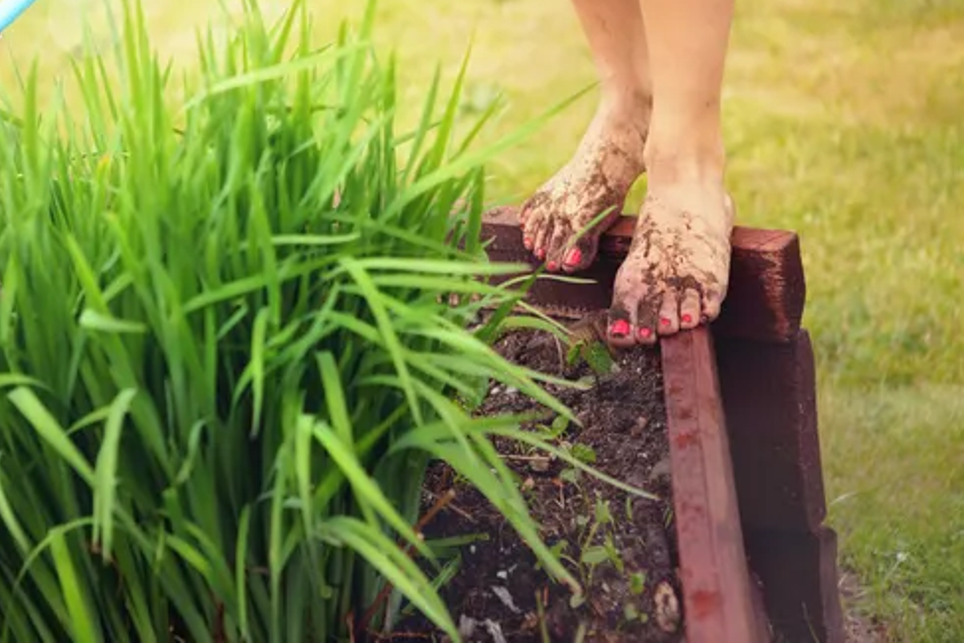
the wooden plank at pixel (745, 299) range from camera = 2426 millimeters
